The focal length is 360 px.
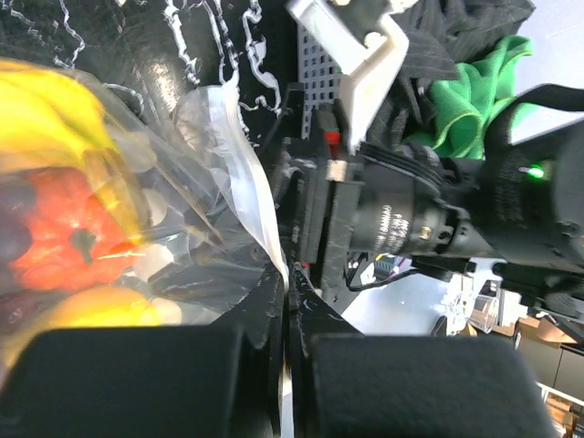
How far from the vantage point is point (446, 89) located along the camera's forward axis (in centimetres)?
30.1

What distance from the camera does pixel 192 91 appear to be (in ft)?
0.94

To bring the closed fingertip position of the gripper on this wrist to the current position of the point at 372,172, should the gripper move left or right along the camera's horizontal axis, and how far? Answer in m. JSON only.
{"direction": "right", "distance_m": 0.041}

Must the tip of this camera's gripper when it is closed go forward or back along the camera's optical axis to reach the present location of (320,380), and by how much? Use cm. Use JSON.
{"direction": "back", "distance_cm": 11.7}

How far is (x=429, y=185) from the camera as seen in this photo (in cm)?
18.0

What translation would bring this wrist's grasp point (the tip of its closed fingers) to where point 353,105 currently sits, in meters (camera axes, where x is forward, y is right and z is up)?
(0.003, 0.028, 0.069)

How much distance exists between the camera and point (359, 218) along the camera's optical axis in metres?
0.17

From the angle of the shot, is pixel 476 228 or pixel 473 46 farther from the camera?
pixel 473 46

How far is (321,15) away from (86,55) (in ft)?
0.56

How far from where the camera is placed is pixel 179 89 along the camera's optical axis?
27.8 cm

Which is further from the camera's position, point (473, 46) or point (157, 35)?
point (473, 46)

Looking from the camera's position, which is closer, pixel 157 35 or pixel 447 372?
pixel 447 372

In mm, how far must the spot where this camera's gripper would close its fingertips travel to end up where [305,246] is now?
20

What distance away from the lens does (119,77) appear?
245mm

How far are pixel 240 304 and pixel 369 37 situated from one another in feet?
0.38

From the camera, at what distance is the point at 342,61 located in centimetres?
15.0

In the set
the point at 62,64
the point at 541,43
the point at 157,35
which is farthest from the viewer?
the point at 541,43

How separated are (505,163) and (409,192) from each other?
47mm

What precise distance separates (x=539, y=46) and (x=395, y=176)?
1.779 ft

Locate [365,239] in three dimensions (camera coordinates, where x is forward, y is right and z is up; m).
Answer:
(0.182, 0.037, -0.009)

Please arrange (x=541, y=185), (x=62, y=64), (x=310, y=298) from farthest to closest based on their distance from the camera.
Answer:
(x=62, y=64)
(x=541, y=185)
(x=310, y=298)

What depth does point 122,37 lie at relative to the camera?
0.24 m

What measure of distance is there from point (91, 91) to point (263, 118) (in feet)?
0.51

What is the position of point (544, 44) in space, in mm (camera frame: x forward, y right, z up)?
(532, 379, 269)

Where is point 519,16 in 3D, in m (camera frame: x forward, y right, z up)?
(0.375, 0.241, 0.219)

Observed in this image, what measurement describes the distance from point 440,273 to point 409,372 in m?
0.45

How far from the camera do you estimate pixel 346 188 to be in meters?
0.16
